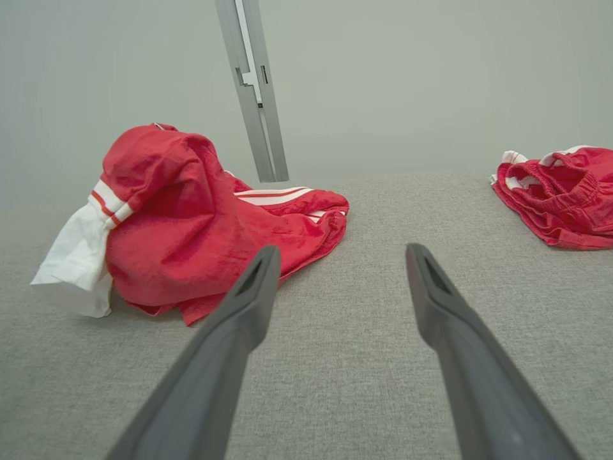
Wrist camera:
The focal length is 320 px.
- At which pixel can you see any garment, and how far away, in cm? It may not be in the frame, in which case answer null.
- (191,223), 23 cm
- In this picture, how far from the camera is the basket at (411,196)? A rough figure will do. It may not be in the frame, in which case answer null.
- null
